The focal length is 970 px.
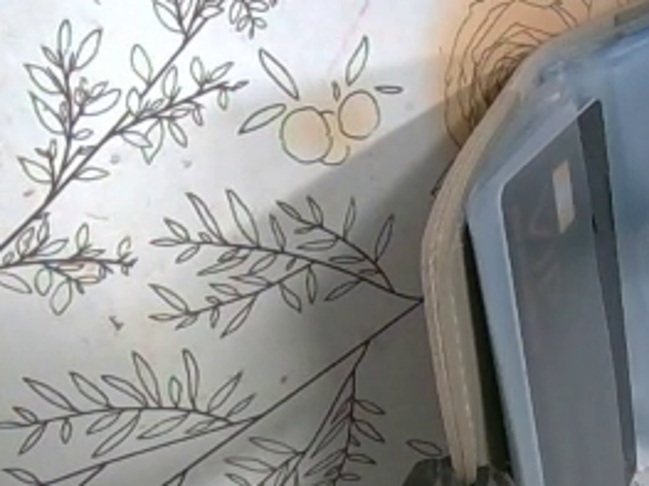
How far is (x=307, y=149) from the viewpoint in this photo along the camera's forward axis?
166mm

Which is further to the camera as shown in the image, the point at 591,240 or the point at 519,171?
the point at 591,240

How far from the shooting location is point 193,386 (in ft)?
0.534

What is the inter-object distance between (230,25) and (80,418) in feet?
0.211

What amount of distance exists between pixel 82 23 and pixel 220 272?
0.042 m

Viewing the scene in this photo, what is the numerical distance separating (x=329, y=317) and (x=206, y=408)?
2.7cm

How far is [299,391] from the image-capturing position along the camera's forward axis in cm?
17.3

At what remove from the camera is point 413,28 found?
0.564ft

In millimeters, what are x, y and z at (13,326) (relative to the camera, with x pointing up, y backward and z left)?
(-13, -147, 44)

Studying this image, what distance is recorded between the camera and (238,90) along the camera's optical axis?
158 millimetres

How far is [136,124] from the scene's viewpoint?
151mm

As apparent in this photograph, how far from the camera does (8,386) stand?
0.148 metres

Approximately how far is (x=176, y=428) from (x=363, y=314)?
39 mm

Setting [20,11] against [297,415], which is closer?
[20,11]

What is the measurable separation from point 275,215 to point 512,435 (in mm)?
53

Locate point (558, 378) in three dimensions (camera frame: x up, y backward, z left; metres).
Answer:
(-0.023, -0.162, -0.040)

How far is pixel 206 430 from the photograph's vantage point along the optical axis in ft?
0.542

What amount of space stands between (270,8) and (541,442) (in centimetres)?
8.1

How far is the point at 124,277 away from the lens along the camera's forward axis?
15.4 centimetres

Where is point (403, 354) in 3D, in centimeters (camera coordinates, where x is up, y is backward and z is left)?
(-2.1, -18.3, -1.5)
